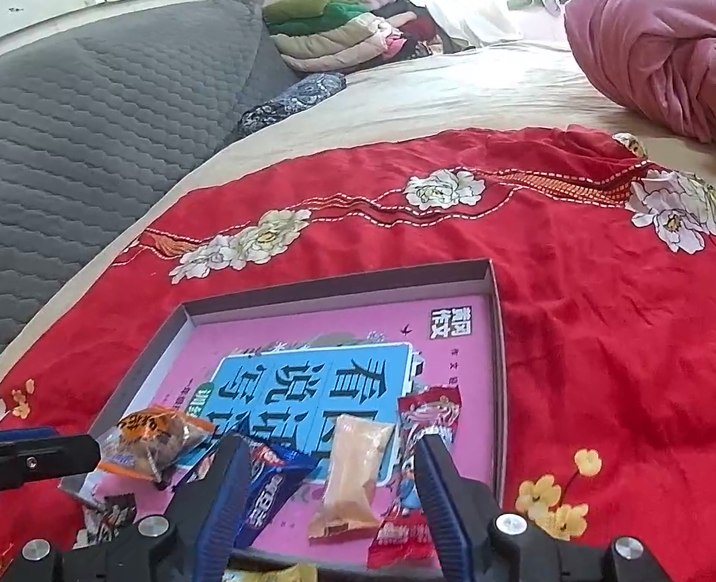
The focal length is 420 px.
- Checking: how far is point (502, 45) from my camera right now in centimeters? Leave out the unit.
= 135.3
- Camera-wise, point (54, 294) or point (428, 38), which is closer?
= point (54, 294)
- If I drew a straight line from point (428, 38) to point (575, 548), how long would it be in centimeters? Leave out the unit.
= 242.4
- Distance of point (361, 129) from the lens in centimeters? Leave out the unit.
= 79.7
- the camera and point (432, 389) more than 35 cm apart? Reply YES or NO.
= NO.
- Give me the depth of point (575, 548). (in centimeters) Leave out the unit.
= 6.6
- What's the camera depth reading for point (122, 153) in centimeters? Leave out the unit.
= 87.9
